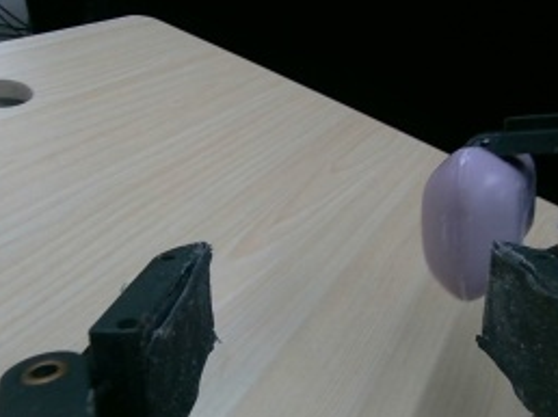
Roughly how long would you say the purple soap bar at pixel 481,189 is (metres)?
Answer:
close to 0.049 metres
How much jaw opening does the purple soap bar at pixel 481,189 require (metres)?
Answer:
That'd be about 0.035 metres.
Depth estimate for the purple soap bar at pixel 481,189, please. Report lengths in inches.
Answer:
5.8 inches or so.
